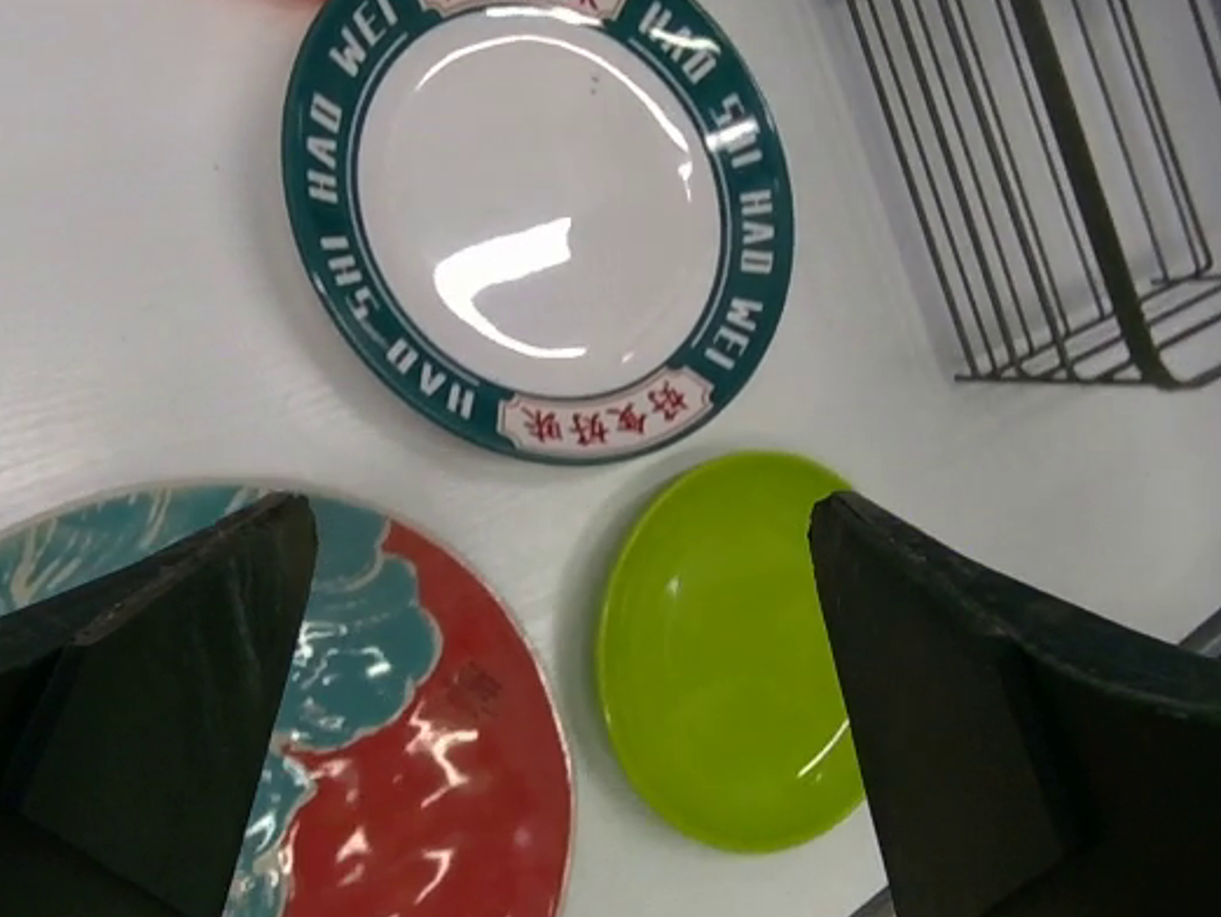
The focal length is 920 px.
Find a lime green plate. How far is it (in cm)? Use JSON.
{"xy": [721, 700], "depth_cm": 35.0}
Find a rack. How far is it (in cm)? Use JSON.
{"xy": [1074, 143], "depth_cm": 32.6}
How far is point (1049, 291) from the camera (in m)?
0.467
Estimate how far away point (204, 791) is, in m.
0.110
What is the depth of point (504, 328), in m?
0.327
